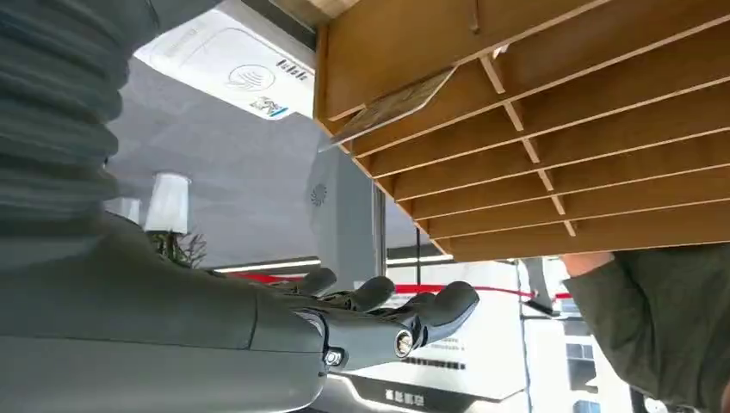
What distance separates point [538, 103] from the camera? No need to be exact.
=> 19 centimetres
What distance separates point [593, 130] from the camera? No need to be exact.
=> 19 centimetres
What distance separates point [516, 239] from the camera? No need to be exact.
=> 28 centimetres
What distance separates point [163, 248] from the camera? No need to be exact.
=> 260 centimetres
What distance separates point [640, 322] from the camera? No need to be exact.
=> 72 centimetres
